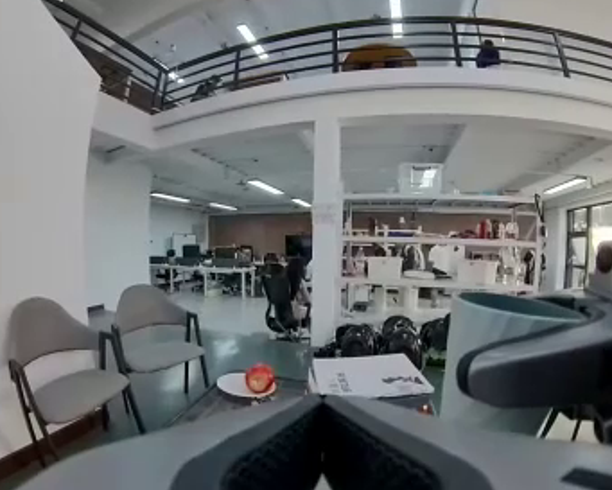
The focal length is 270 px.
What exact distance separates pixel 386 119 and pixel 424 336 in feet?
6.975

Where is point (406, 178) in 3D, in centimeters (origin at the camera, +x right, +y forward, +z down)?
(98.4, 255.5, -66.5)

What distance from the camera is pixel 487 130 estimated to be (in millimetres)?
2933

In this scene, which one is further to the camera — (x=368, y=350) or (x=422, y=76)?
(x=422, y=76)

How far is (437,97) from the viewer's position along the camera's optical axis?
228.0 cm

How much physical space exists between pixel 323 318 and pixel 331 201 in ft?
3.763

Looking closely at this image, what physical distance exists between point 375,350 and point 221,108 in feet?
9.888

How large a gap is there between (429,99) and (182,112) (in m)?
2.877

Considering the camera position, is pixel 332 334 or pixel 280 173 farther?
pixel 280 173

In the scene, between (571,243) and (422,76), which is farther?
(571,243)

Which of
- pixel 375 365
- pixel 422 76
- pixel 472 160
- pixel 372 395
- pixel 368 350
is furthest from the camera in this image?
pixel 472 160

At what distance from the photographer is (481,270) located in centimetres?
222.9

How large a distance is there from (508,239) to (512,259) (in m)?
0.209

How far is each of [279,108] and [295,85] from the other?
0.985 feet

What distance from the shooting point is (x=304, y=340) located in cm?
319.4

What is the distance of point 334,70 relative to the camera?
2756 millimetres

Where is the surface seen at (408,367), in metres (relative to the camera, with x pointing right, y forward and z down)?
(0.265, 0.636, 0.316)

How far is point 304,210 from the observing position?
644.6cm

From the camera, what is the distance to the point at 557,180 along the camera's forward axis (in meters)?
3.789

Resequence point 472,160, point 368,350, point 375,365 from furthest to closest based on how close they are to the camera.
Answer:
point 472,160 > point 368,350 > point 375,365

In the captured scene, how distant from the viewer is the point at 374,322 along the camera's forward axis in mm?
2631

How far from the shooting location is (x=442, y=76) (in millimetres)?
2198

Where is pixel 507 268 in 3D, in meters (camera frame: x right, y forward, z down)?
(1.944, 2.254, 0.204)
